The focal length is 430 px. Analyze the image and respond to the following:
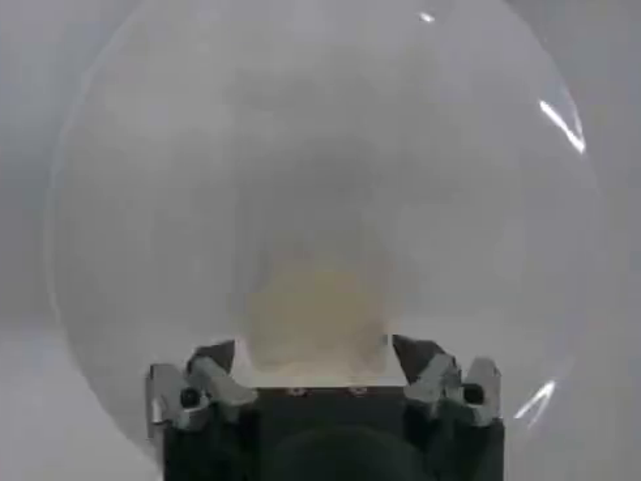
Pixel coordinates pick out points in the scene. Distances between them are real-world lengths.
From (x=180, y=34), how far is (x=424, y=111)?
141mm

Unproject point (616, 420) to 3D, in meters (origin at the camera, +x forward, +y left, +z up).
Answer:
(0.308, -0.209, -0.127)

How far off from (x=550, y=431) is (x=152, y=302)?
27.2 centimetres

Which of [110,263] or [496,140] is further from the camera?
[496,140]

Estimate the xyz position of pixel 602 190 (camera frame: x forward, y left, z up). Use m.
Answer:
(0.298, -0.191, 0.034)

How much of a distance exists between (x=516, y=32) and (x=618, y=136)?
0.116 m

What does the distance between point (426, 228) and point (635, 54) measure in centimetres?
20.0

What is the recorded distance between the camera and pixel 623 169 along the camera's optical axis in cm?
30.2

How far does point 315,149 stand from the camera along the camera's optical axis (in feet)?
0.785

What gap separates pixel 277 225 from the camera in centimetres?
23.4

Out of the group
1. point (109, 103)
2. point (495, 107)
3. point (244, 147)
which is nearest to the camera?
point (109, 103)

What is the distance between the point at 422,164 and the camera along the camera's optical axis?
25.6 centimetres

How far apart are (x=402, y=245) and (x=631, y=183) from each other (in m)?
0.179

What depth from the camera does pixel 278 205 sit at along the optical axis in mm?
234

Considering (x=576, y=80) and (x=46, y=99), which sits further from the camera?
(x=576, y=80)

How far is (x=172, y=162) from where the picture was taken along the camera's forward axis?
0.216 meters

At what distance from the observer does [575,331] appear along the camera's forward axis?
0.293m

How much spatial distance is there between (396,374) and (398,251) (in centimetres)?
7.3

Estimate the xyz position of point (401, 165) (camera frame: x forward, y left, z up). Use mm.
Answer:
(253, -47, 44)

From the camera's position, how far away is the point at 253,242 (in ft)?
0.756

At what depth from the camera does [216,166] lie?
0.223 meters

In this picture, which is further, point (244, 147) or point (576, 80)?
point (576, 80)

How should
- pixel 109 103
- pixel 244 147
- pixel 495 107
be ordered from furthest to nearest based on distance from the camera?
pixel 495 107 > pixel 244 147 > pixel 109 103
